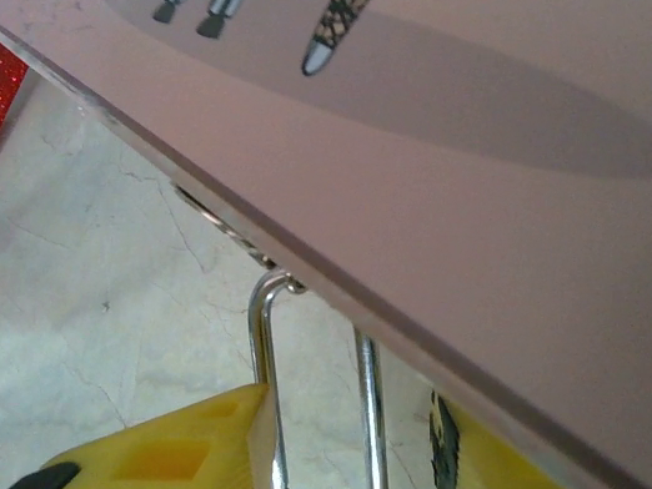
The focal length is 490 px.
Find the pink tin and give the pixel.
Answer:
[450, 110]

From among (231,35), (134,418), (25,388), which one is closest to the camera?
(231,35)

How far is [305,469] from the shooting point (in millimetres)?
142

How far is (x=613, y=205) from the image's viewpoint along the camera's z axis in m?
0.034

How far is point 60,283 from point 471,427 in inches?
9.30

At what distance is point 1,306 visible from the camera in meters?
0.283

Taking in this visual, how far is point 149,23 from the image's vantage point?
81 millimetres

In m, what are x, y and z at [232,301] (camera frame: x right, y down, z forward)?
(-0.032, 0.020, 0.175)

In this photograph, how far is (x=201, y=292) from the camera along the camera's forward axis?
0.186m

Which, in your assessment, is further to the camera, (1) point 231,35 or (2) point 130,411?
(2) point 130,411

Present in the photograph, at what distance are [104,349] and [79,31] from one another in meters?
0.153

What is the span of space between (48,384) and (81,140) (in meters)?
0.131

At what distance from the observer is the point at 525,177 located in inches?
1.52

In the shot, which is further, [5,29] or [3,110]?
[3,110]

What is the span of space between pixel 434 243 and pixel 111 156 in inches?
9.64

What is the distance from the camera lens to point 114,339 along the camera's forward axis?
211 millimetres

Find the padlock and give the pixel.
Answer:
(370, 423)

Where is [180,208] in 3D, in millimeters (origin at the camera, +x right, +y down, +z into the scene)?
(-60, -15, 206)

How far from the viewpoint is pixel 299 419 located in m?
0.147
